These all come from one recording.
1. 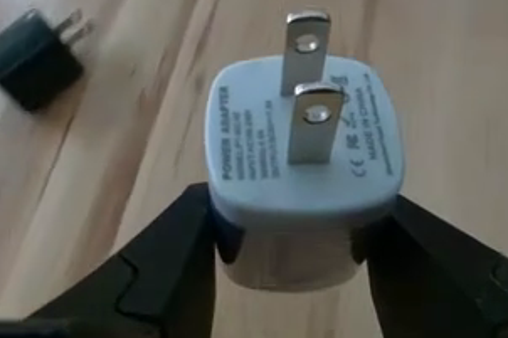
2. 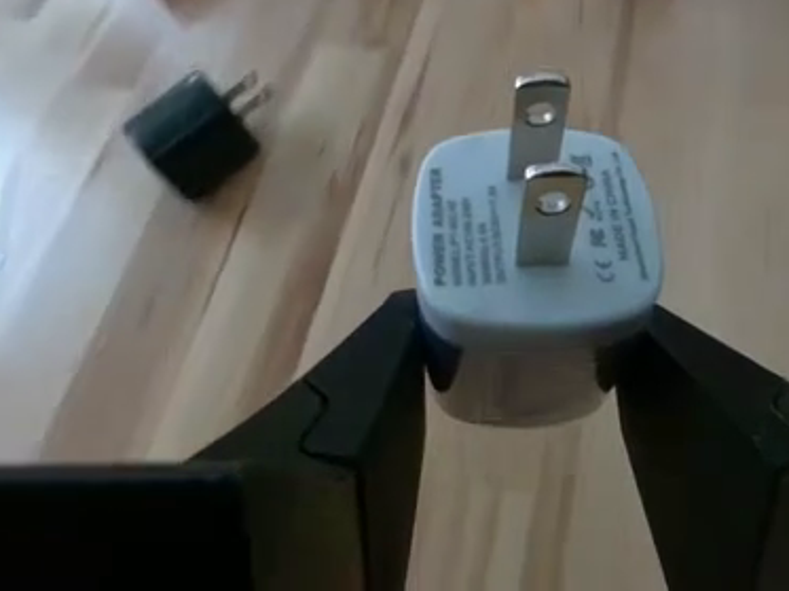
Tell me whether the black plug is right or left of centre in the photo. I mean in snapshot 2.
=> Left.
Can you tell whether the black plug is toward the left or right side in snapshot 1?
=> Left.
